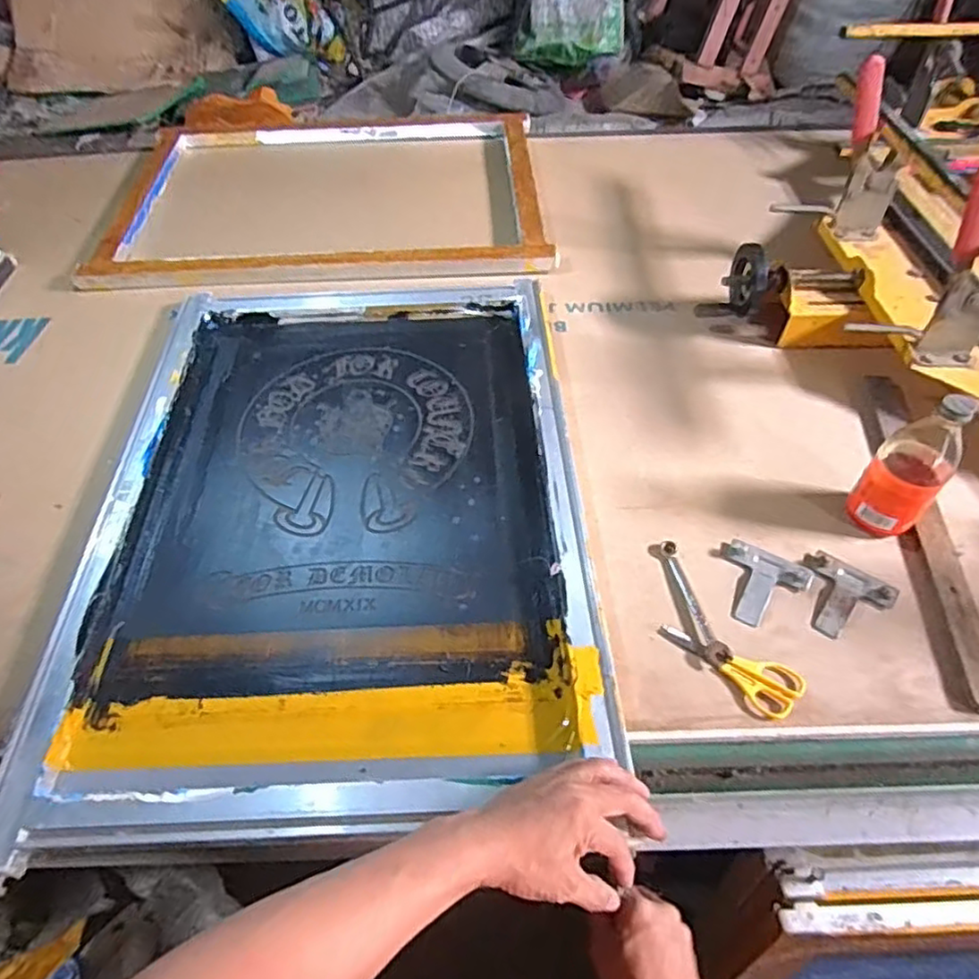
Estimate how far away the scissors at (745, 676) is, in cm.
60.6
